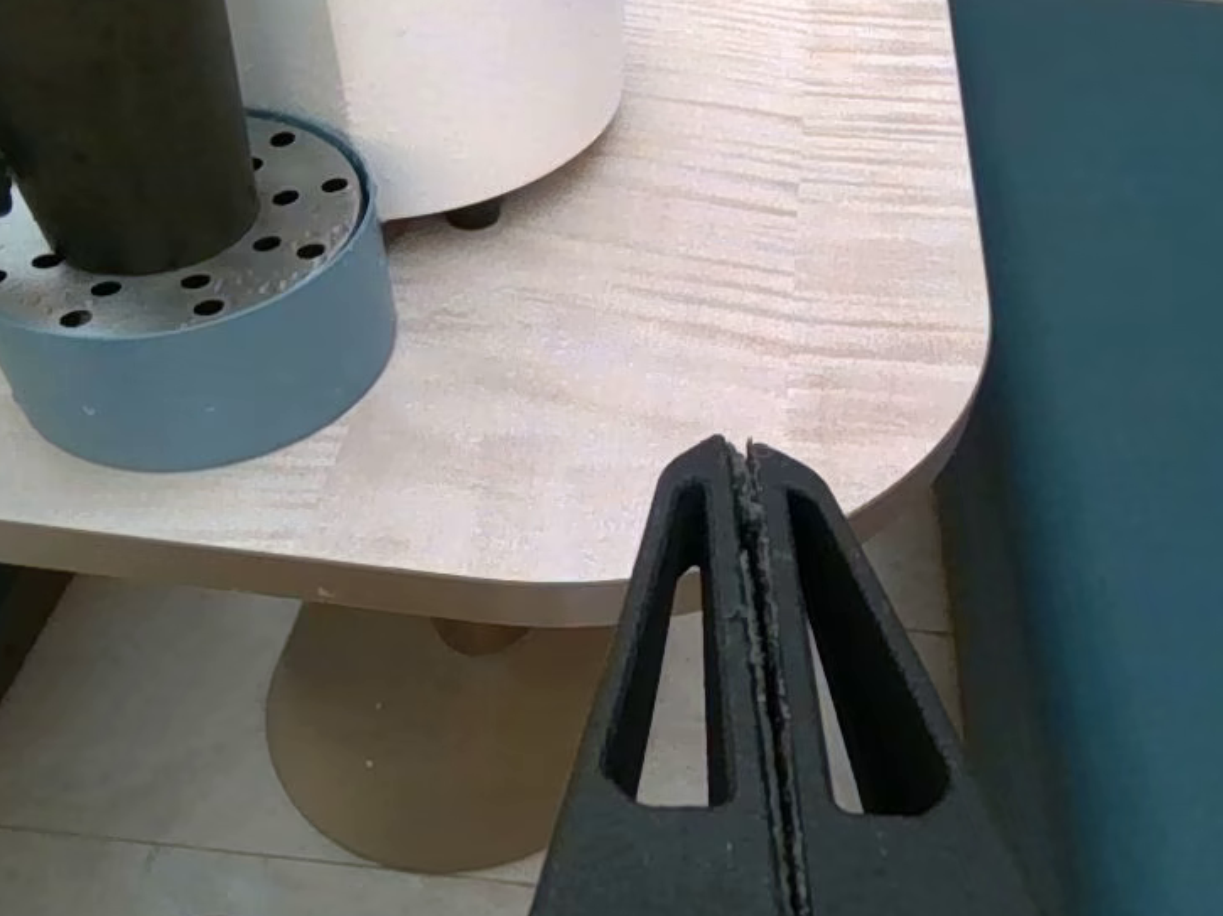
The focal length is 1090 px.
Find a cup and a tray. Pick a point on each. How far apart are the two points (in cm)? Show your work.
Cup: pixel (78, 83), depth ≈ 26.0 cm
Tray: pixel (210, 371), depth ≈ 29.7 cm
Gap in the image plane ≈ 6.7 cm
Depth gap = 29.7 − 26.0 = 3.7 cm
Distance = √(gap in the image plane² + depth gap²) = √(6.7² + 3.7²) = 7.7 cm
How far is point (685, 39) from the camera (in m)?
0.51
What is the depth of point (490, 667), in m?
1.15
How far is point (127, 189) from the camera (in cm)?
28.5
